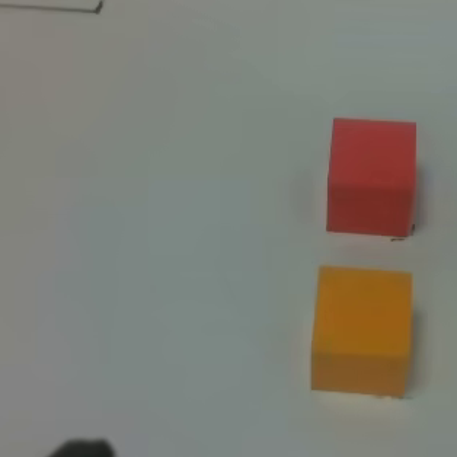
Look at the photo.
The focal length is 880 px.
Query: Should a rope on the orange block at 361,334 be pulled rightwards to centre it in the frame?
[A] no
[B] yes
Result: A
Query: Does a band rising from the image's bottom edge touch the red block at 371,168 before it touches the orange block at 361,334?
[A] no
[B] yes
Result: A
